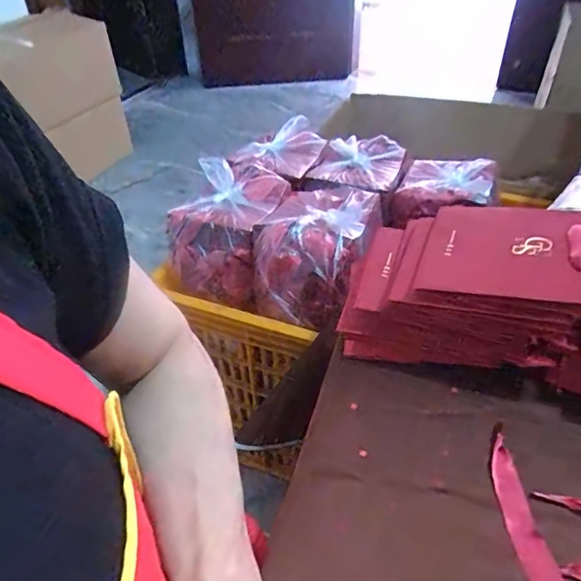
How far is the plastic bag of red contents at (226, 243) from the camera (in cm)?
73.6
